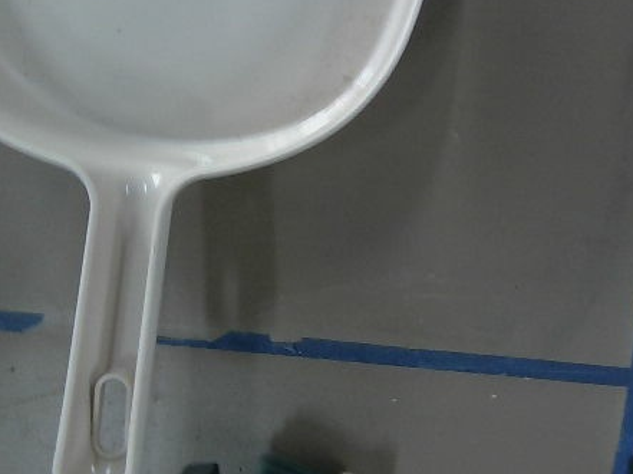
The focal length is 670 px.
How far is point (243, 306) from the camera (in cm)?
33.6
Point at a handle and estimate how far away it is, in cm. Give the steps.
Position in the image: (131, 323)
Edge pixels: (72, 336), (153, 345)
Span in the image = sqrt((153 - 72)^2 + (345 - 336)^2) = 81 px
True span ≈ 3.1 cm
Distance from the camera = focal length * true span / span in the image = 670 * 3.1 / 81 = 25.6 cm
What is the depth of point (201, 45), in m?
0.321
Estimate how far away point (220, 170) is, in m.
0.282
